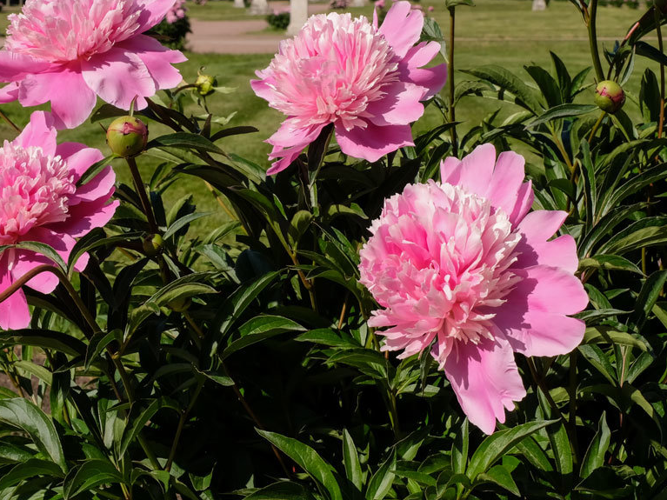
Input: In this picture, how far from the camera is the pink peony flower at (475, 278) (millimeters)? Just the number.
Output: 758
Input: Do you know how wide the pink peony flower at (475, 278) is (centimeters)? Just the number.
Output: 13.7
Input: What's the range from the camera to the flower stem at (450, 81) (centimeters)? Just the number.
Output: 78.4
